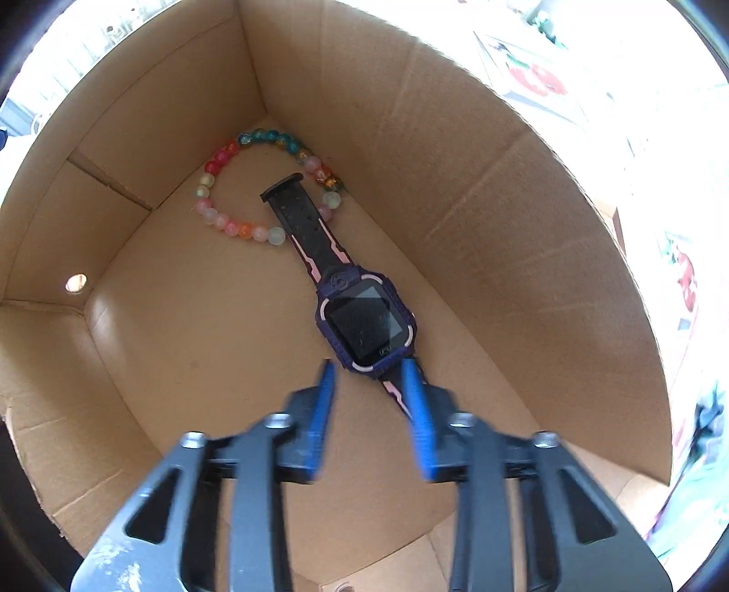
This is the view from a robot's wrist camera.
Query: Could you estimate how far pixel <376, 402> is from the camera? Tell me briefly.
Result: In camera coordinates, pixel <376, 402> has a depth of 15.1 cm.
Query: distance camera pixel <232, 294>
Tell me briefly.
Result: The photo places pixel <232, 294> at a depth of 15.3 cm.
Query: which of pixel <156, 161> and pixel <577, 478> does the camera see from farther away
Use a full sentence.
Result: Of pixel <156, 161> and pixel <577, 478>, the more remote from the camera is pixel <156, 161>.
Query: distance pixel <376, 402> and pixel <577, 478>
Tell me briefly.
Result: distance from pixel <376, 402> to pixel <577, 478> is roughly 11.6 cm
Query: how far between pixel <238, 298> and pixel <271, 398>
Use a full sentence.
Result: In the real scene, pixel <238, 298> and pixel <271, 398> are separated by 6.2 cm, point to point.
